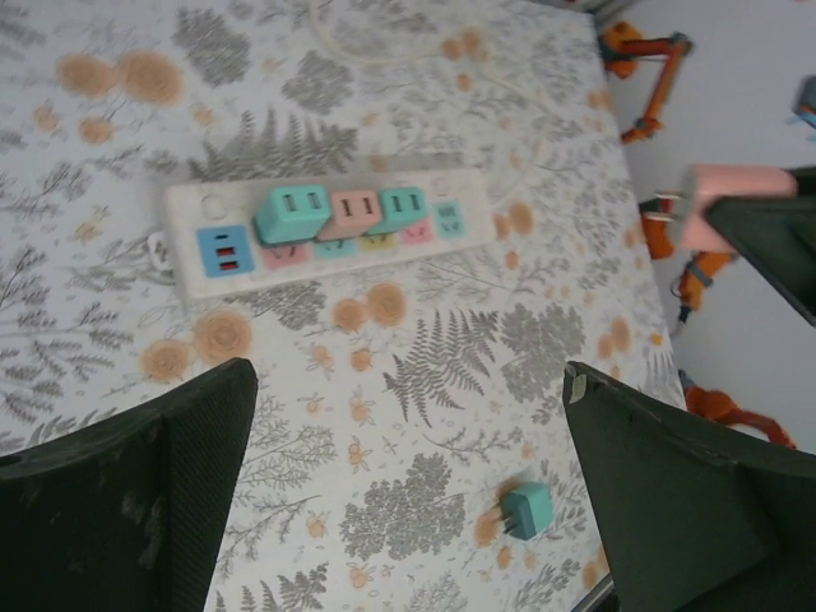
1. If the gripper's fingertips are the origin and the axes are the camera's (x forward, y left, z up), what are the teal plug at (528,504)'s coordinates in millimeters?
(331, -120, -172)
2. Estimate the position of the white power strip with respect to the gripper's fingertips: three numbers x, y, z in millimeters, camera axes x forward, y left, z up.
(194, 128, 86)
